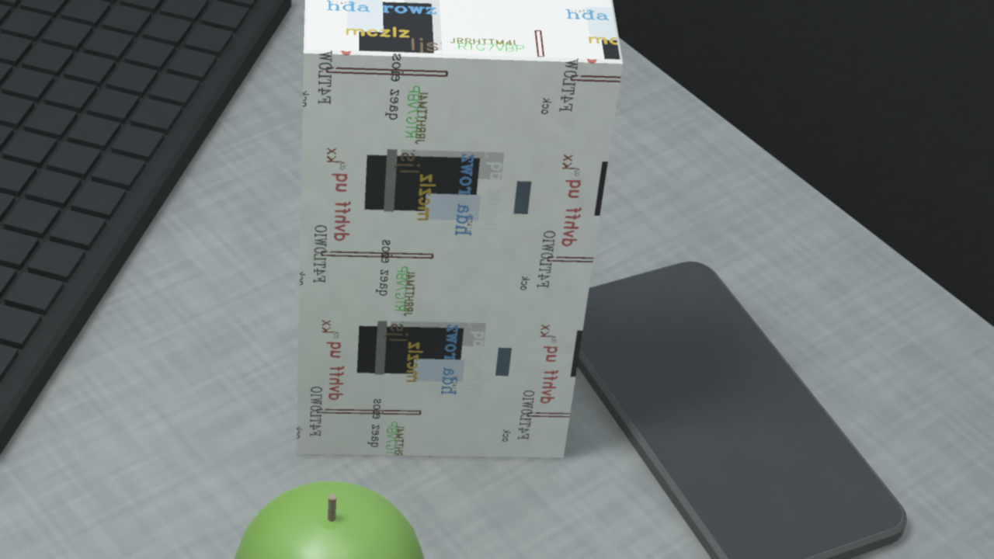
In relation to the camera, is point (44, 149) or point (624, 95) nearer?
point (44, 149)

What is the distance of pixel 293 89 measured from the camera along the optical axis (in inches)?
34.25

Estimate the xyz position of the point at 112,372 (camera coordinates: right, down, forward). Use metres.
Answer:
(-0.141, 0.034, 0.736)

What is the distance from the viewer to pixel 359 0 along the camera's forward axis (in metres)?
0.616

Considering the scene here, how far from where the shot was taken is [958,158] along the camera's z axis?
121.3 centimetres

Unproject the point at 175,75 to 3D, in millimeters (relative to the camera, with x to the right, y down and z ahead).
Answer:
(-135, -86, 843)

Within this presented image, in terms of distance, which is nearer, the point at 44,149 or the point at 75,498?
the point at 75,498

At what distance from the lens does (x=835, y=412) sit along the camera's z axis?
0.751 meters

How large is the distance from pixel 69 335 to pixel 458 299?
0.162 m

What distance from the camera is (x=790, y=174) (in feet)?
2.802

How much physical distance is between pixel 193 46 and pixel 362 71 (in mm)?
276

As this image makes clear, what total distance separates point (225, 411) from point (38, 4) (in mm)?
244

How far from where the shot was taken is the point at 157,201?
79.7 centimetres

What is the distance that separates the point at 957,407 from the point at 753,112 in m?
0.614

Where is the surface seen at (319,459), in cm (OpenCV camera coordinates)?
(-6.3, 6.4, 71.3)

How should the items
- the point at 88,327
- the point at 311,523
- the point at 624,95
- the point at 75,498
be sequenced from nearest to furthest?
the point at 311,523
the point at 75,498
the point at 88,327
the point at 624,95

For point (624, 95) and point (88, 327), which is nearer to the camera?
point (88, 327)

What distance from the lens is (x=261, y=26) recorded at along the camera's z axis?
2.885ft

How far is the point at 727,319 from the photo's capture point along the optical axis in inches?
30.39

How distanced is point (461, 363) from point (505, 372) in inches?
0.63

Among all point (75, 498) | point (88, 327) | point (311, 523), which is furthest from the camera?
point (88, 327)

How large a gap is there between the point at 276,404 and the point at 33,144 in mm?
162

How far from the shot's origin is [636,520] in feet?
2.309
